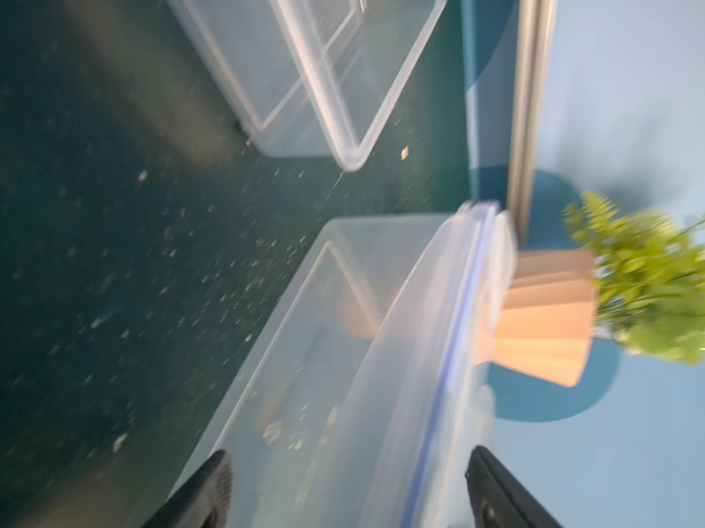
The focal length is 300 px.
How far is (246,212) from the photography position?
4.65 inches

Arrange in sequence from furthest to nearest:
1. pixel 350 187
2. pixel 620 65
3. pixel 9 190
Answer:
pixel 620 65 → pixel 350 187 → pixel 9 190

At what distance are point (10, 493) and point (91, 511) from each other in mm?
22

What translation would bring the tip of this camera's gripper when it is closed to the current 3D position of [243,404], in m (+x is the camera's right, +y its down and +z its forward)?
(-0.047, 0.002, 0.034)

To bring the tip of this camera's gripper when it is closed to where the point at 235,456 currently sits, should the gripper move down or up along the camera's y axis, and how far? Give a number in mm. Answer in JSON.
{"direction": "down", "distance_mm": 22}

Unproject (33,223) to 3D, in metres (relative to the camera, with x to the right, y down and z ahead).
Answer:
(-0.073, -0.009, 0.068)

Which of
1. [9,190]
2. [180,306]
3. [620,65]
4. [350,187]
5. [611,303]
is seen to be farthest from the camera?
[611,303]

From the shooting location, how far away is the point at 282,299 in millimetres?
140

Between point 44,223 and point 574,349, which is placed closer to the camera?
point 44,223

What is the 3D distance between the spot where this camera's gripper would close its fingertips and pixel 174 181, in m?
0.097

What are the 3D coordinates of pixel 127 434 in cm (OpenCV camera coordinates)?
(-6.9, 4.9, 8.7)

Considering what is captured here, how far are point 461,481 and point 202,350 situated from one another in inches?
5.60

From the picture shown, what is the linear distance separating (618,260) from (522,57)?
24.6cm

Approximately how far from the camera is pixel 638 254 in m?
0.343

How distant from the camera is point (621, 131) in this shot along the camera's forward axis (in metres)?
0.378

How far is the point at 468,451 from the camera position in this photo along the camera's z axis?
0.542 feet

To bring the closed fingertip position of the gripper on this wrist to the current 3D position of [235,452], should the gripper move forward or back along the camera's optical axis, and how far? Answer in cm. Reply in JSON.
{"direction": "forward", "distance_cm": 3.0}

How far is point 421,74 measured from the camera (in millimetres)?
259

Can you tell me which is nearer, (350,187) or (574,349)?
(350,187)

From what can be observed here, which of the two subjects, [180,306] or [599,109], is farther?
[599,109]

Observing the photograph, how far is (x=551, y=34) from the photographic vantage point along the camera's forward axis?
337mm

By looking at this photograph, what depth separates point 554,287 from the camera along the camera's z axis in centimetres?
38.2

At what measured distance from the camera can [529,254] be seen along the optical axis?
432 millimetres

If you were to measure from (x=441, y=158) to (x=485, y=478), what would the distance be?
1.045ft

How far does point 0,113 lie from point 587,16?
0.459 m

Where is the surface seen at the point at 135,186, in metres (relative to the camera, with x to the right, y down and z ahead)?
(-0.061, -0.020, 0.085)

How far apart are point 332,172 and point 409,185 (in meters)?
0.122
